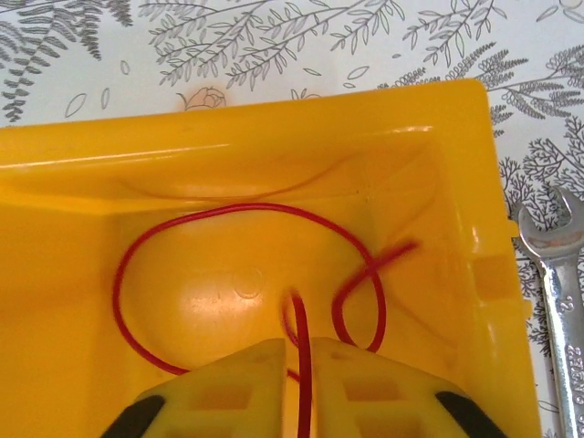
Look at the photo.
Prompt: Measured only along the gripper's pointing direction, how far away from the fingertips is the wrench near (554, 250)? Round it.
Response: 4 cm

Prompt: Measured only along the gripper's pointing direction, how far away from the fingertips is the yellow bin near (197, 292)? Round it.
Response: 4 cm

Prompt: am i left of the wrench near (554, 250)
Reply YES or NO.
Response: YES

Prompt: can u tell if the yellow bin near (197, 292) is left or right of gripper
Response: left

